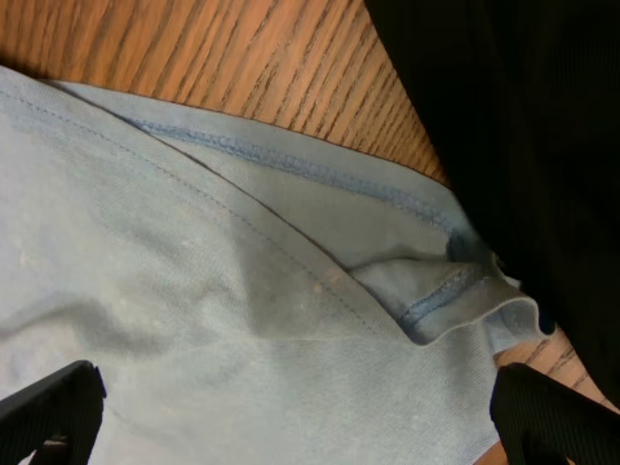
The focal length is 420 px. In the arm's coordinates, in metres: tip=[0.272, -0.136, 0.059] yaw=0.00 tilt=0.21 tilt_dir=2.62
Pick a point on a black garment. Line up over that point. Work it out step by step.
Black garment: at (561, 88)
Where the gripper would land: (329, 273)
Gap right in the image ≈ 0.066 m
Gap up in the image ≈ 0.064 m
Image right, in the arm's axes = (cos(yaw), sin(yaw)) = (cos(0.00), sin(0.00)) = (1.000, 0.000)
Image up, in the arm's axes = (-sin(yaw), cos(yaw)) = (0.000, 1.000)
Move = gap right × image right + gap up × image up = 0.066 × (1.000, 0.000) + 0.064 × (0.000, 1.000) = (0.066, 0.064) m
Goal = tip + move = (0.272, -0.136) + (0.066, 0.064) = (0.338, -0.072) m
Length of the move = √(0.066² + 0.064²) = 0.092 m
Lined up to begin with (within 0.02 m)? 0.092 ≥ 0.02, so no
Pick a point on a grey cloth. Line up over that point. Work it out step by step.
Grey cloth: at (147, 237)
Where the gripper would land: (329, 273)
Gap right in the image ≈ -0.076 m
Gap up in the image ≈ 0.006 m
Image right, in the arm's axes = (cos(yaw), sin(yaw)) = (cos(0.00), sin(0.00)) = (1.000, 0.000)
Image up, in the arm's axes = (-sin(yaw), cos(yaw)) = (0.000, 1.000)
Move = gap right × image right + gap up × image up = -0.076 × (1.000, 0.000) + 0.006 × (0.000, 1.000) = (-0.076, 0.006) m
Goal = tip + move = (0.272, -0.136) + (-0.076, 0.006) = (0.196, -0.130) m
Length of the move = √((-0.076)² + 0.006²) = 0.076 m
Lined up to begin with (within 0.02 m)? 0.076 ≥ 0.02, so no
